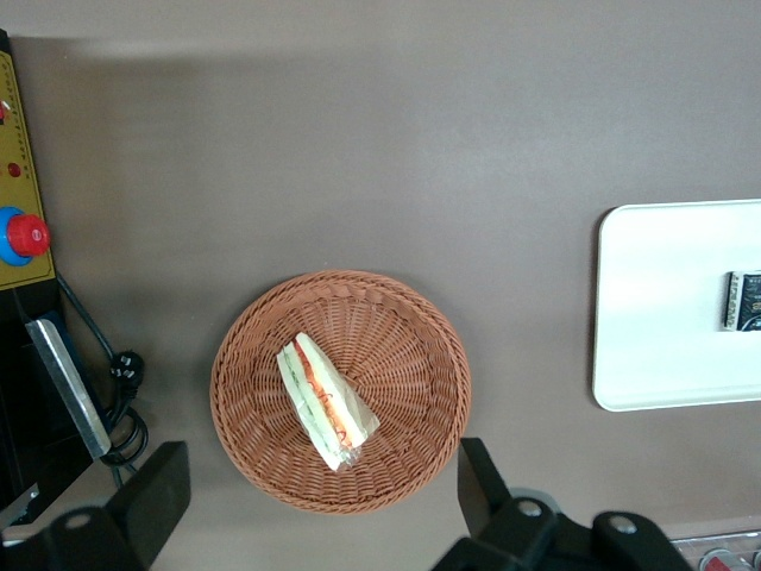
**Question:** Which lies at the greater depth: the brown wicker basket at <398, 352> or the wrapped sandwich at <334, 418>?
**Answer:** The farther one is the brown wicker basket.

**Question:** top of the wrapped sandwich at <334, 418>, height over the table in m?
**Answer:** It reaches 0.128 metres.

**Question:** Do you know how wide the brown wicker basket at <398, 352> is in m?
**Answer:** Somewhere near 0.290 metres.

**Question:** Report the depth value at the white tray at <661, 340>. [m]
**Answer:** Roughly 0.594 metres from the viewpoint.

